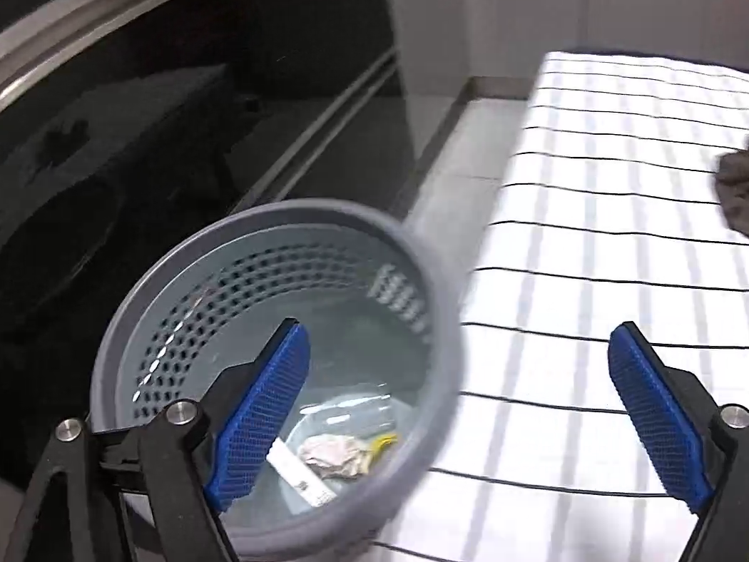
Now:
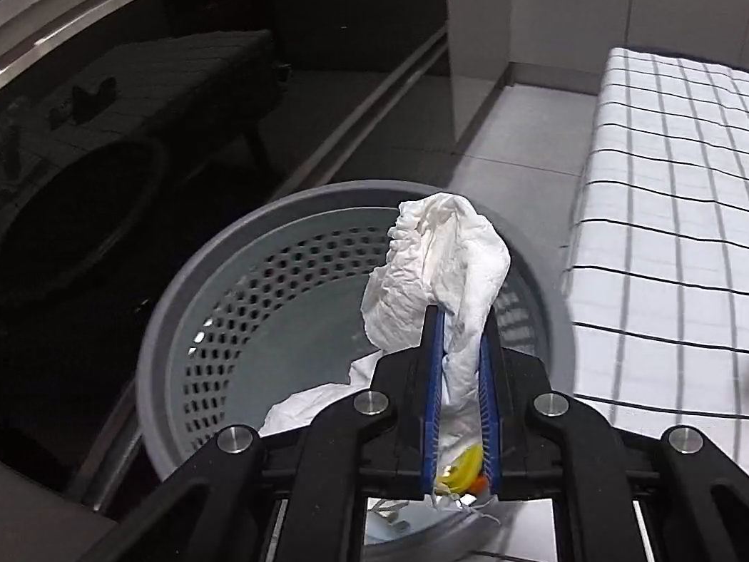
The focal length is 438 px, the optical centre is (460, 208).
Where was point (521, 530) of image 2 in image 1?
[406, 522]
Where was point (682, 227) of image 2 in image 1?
[597, 222]
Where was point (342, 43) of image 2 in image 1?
[282, 73]
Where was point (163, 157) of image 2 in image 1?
[114, 191]
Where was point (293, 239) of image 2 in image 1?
[229, 259]
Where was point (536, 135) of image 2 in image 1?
[500, 146]
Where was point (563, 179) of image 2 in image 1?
hidden
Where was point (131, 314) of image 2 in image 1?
[95, 333]
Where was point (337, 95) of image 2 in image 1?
[281, 123]
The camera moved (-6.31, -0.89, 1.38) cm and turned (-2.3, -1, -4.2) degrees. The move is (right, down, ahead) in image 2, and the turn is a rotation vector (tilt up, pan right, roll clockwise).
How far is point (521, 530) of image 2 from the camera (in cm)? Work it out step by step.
Match in image 1: (406, 522)
Lens distortion: too large to triangulate
Depth: about 16.5 cm
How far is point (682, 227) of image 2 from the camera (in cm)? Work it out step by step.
Match in image 1: (597, 222)
Lens distortion: too large to triangulate
Depth: about 30.8 cm
